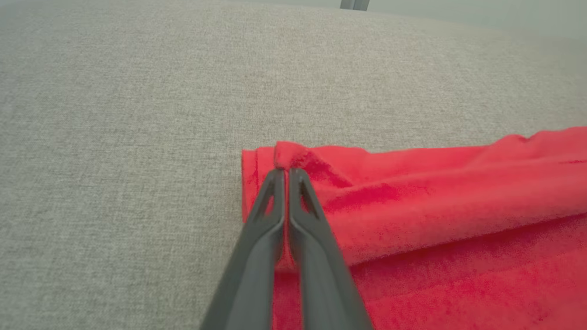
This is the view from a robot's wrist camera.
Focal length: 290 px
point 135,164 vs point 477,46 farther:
Point 477,46.
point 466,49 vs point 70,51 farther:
Point 466,49.
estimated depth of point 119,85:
196 millimeters.
